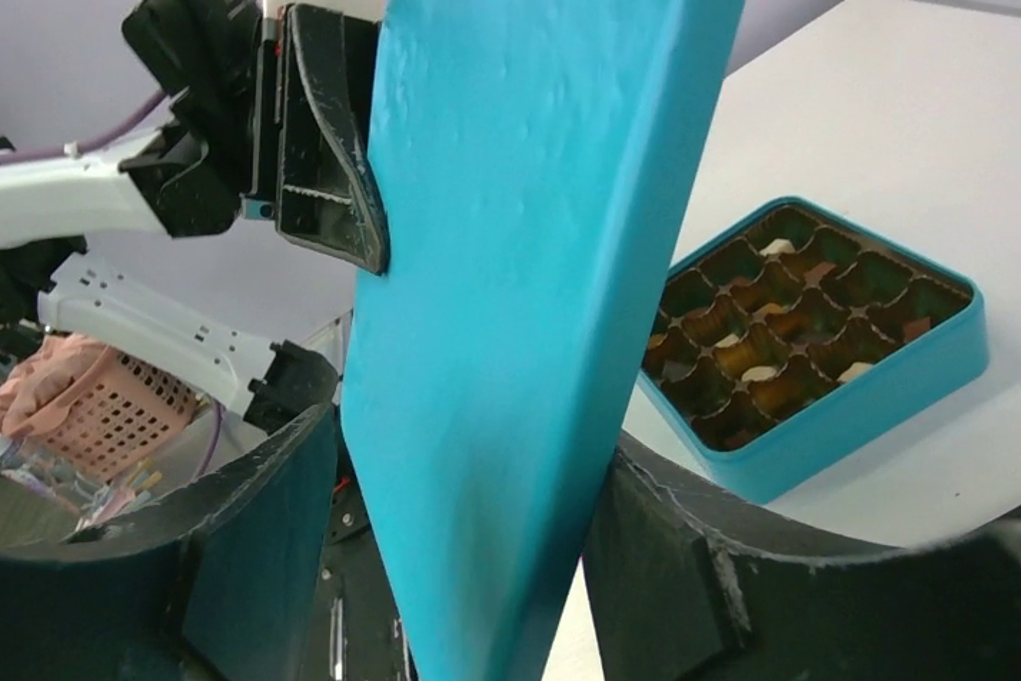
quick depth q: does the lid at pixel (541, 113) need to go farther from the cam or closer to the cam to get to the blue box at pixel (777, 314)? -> Farther.
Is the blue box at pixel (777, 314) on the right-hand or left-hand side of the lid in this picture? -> Right.
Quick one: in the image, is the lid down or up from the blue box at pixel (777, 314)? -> Up.
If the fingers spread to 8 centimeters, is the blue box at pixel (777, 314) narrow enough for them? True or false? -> False.
